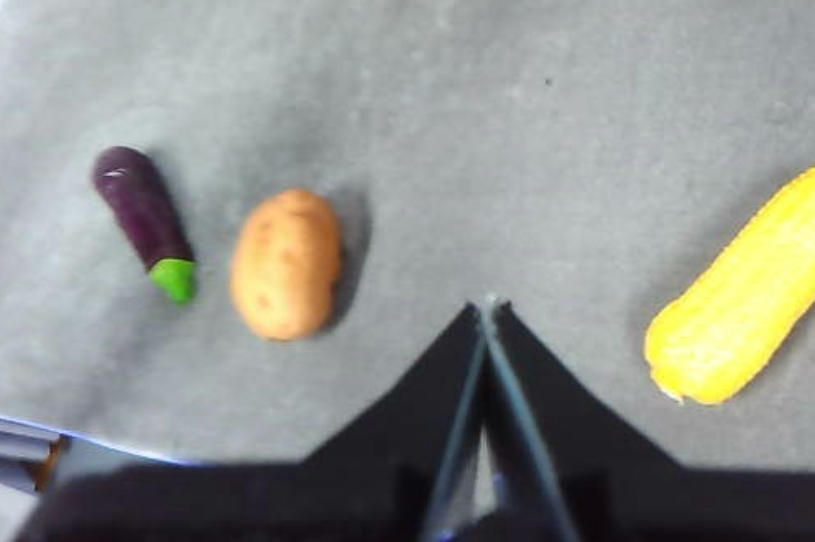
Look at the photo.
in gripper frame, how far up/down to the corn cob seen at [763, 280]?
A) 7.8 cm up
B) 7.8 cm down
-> B
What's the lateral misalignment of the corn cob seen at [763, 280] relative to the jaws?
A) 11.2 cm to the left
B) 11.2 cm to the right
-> B
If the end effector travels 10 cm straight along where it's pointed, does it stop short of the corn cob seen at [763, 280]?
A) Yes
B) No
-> A
